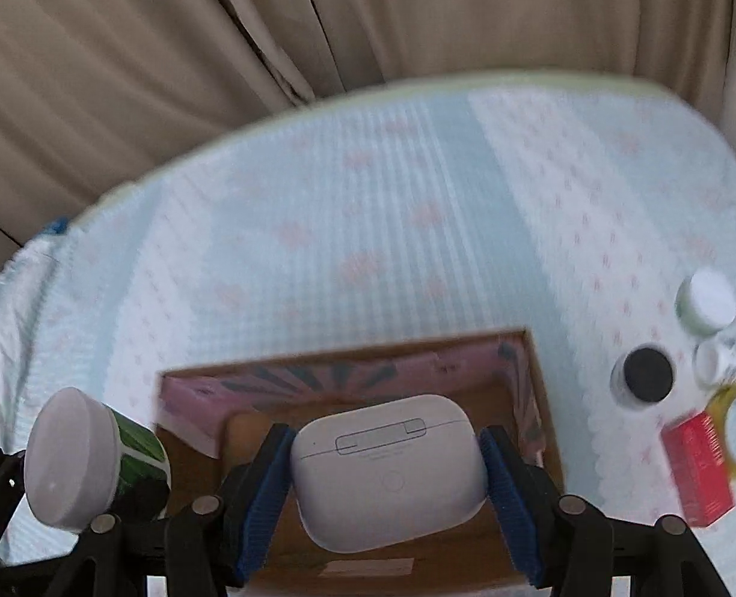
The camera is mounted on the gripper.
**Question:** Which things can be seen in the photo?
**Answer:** White case, open box, several small containers, red box, patterned cloth, curtain, gripper

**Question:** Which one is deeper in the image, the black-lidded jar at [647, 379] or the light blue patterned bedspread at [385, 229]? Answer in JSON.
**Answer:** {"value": "light blue patterned bedspread"}

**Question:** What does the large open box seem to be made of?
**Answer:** Brown cardboard

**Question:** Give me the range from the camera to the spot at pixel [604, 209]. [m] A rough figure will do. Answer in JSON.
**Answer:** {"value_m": 0.36}

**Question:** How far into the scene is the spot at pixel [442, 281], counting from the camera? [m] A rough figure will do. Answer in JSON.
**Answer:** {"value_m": 0.37}

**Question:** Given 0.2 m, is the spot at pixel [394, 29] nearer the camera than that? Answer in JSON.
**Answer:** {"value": false}

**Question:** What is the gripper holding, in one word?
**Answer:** Case

